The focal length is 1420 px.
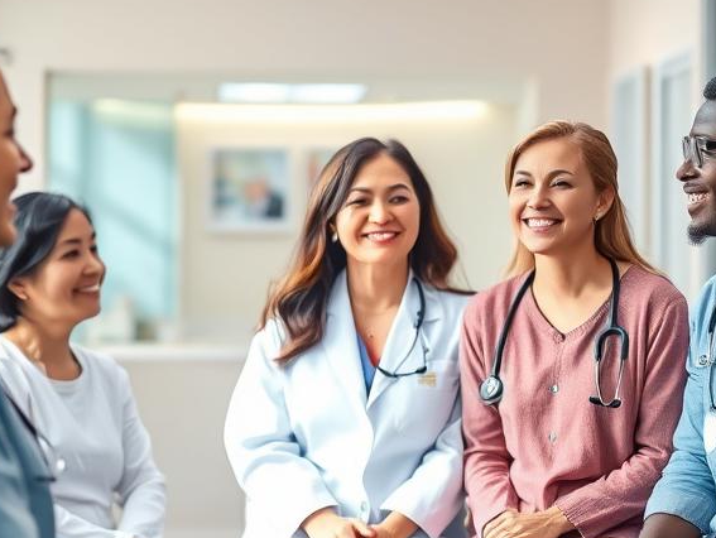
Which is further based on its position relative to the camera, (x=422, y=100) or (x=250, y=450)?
(x=422, y=100)

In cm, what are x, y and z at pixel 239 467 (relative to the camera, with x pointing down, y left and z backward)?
(47, 28, -340)

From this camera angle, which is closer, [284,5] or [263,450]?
[263,450]

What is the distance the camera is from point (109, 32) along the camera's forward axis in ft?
24.8

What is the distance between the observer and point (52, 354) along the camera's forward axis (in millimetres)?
3380

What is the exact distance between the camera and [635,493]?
2.87 metres

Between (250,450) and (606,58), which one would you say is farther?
(606,58)

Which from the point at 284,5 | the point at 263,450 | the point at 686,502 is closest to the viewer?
the point at 686,502

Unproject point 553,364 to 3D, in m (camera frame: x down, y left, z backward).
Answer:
(0.21, -0.42, -3.05)

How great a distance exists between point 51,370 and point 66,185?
450 centimetres

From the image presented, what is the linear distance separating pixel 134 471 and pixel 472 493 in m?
0.87

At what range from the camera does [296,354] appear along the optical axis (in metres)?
3.41

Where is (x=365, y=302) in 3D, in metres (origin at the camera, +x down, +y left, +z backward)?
(0.08, -0.02, -3.50)

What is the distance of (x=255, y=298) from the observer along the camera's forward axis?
7923 millimetres

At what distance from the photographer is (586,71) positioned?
766 centimetres

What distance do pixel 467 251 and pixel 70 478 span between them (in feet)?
15.6

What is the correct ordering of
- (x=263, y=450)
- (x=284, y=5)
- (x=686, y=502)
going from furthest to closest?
(x=284, y=5) > (x=263, y=450) > (x=686, y=502)

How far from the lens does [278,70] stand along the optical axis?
763 centimetres

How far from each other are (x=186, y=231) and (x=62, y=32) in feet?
4.12

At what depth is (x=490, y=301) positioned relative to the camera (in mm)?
3244

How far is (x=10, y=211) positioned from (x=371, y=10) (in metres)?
5.83

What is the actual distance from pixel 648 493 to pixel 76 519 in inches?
48.6

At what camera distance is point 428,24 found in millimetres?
7615
